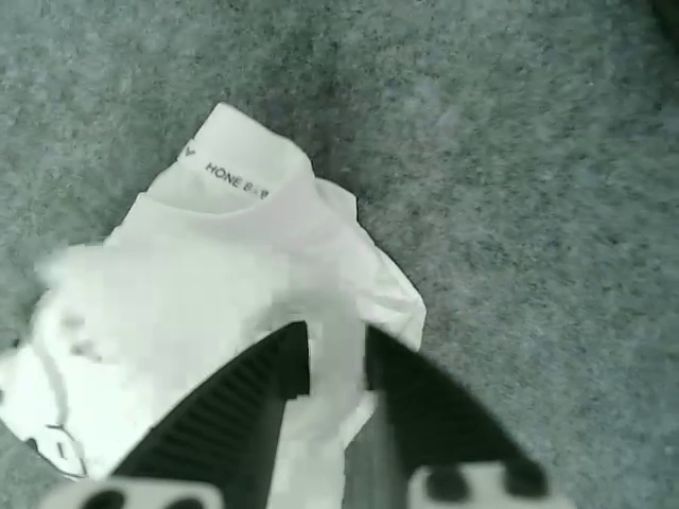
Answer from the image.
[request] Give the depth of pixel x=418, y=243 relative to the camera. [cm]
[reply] It's about 20.2 centimeters away.
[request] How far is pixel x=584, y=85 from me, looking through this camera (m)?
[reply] Around 0.193 meters.
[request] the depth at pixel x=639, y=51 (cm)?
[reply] Looks like 19.0 centimeters.
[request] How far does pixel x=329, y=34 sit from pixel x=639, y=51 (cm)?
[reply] approx 12.4 centimeters
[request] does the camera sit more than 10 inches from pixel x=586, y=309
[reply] no
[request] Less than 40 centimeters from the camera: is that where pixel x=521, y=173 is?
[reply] yes
